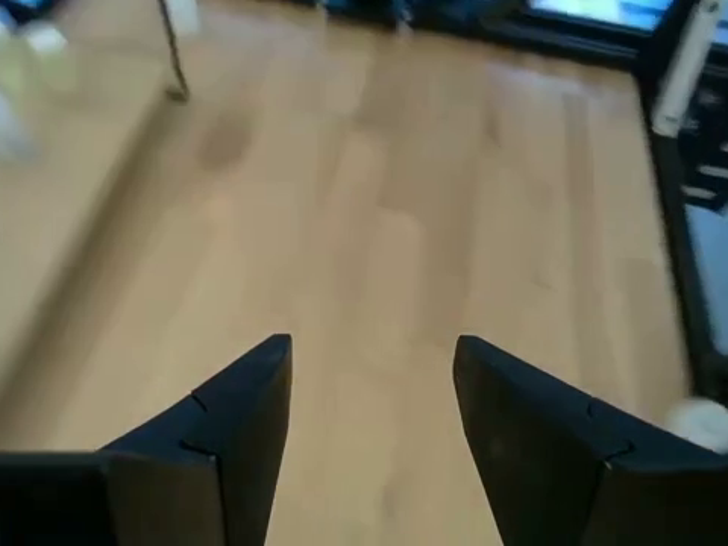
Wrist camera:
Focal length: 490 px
the spot at pixel (155, 298) range from camera (mm) = 395
the spot at pixel (564, 396) depth estimate (mm) = 77
additional distance the spot at pixel (43, 167) beyond the spot at pixel (539, 414) (mm) = 319
the spot at pixel (624, 122) distance from viewpoint (mm) = 599
the spot at pixel (693, 335) z-depth (mm) = 444
depth of the spot at pixel (493, 246) (mm) = 471
